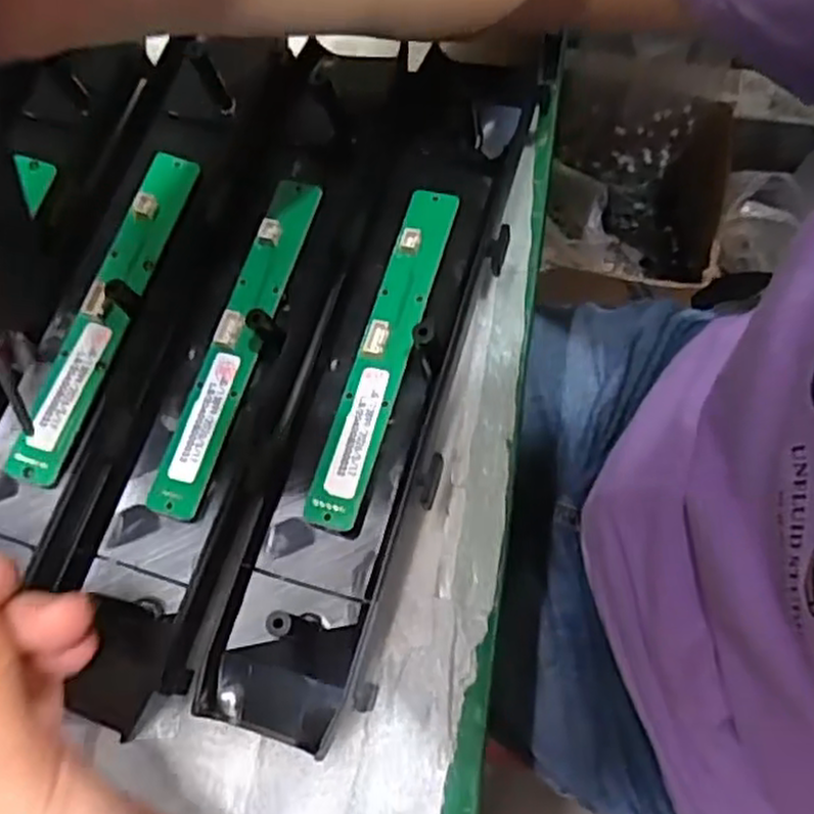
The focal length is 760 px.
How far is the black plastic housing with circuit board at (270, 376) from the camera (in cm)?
28.3
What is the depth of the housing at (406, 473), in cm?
29.0
